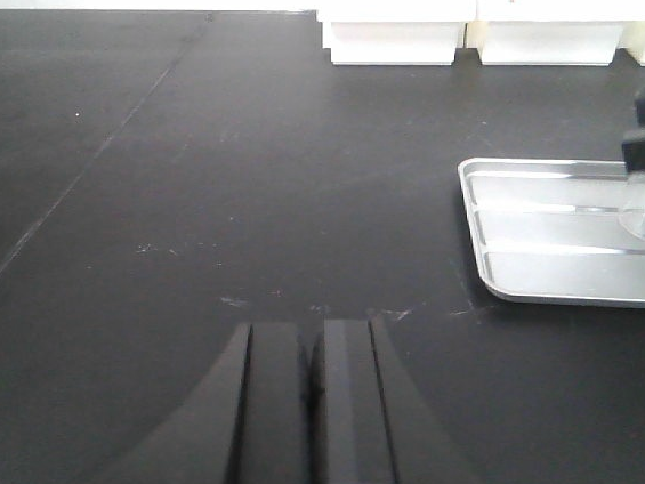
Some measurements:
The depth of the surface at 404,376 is 9.4 centimeters.
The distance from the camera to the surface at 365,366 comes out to 9.5 centimeters.
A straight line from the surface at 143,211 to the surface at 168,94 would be 22.0 centimeters long.
